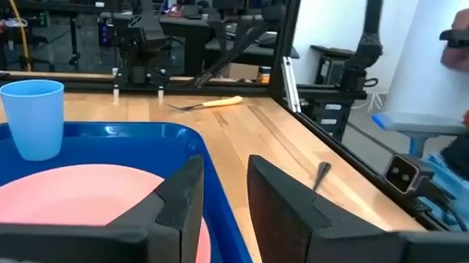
If a pointer landed on the thin handle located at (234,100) when it was meant for the cup, which direction would correct it, left or right?
Answer: left
If the thin handle and the cup traded places, would the thin handle then be on the left or right of the cup in the photo?
Answer: left
Someone ordered these by distance from the lens, farthest first: the cup, then the thin handle. Is that correct or wrong?
Answer: wrong
